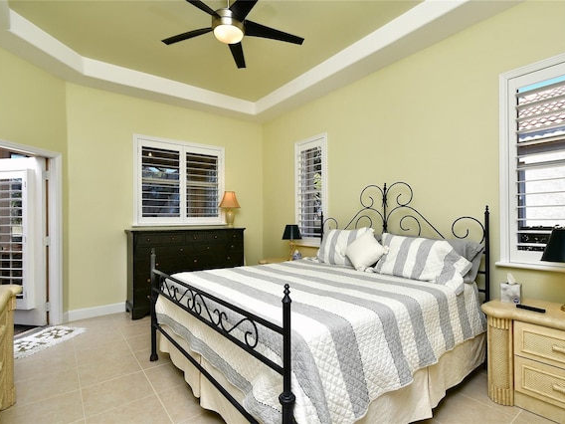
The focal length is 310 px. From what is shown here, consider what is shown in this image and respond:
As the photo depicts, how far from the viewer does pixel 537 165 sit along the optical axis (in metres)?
2.34

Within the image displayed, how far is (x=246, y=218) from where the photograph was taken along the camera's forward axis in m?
5.37

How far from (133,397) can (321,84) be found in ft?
12.4

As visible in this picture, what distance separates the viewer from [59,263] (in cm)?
376

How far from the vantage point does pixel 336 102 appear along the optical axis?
4061 millimetres

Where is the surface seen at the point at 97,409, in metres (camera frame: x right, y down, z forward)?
(-1.25, 1.34, 2.10)

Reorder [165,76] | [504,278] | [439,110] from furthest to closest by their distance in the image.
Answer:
[165,76]
[439,110]
[504,278]

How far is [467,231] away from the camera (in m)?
2.75

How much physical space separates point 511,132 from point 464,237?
0.96 metres

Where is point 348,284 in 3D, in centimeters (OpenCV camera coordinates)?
(51, 55, 233)

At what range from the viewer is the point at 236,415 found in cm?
166

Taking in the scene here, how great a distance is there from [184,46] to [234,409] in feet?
11.5

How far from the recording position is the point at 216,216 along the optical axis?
5066 mm

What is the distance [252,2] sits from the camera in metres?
2.32

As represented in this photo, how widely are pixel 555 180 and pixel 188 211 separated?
171 inches

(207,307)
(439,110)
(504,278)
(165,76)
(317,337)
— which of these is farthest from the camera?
(165,76)

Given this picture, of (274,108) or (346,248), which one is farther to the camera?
(274,108)

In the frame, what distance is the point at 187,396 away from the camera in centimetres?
223

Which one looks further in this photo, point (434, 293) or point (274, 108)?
point (274, 108)

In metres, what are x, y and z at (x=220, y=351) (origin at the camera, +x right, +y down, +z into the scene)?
(-0.36, 0.82, 1.79)

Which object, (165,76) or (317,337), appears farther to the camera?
(165,76)

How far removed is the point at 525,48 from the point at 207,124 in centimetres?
407

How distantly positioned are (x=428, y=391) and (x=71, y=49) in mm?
4727
